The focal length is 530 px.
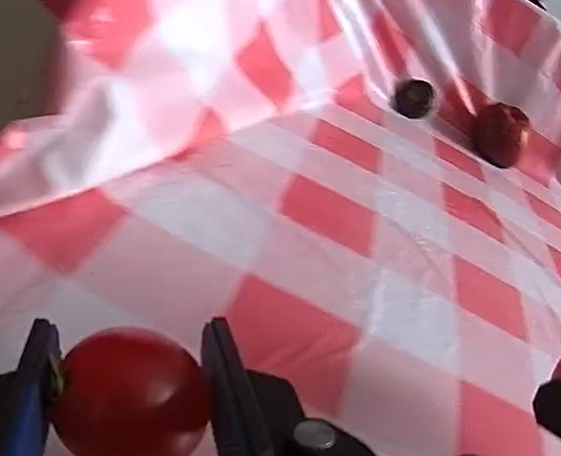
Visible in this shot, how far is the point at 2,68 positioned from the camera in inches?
28.68

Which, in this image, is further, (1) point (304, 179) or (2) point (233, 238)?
(1) point (304, 179)

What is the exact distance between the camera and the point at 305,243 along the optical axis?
271mm

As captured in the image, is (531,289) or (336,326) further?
(531,289)

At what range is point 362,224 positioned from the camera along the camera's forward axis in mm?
313

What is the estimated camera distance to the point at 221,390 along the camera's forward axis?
0.313ft

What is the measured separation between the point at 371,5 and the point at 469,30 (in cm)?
11.3

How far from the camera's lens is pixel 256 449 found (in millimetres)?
77

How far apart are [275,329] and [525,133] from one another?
0.43 meters

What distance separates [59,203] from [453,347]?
0.650ft

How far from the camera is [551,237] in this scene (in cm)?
44.6

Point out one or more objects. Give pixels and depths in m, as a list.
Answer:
- reddish apple (502,134): 0.516 m
- red tomato (132,403): 0.094 m
- small dark fruit (414,98): 0.529 m
- table (440,241): 0.337 m

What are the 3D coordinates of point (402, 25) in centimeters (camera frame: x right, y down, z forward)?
(14.1, -21.1, 53.9)

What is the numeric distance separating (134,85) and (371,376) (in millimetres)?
165

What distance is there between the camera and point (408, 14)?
0.53 m

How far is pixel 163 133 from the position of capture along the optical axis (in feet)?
0.84

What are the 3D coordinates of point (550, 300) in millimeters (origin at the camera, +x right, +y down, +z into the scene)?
(196, 51, 345)

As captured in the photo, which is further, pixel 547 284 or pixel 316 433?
pixel 547 284
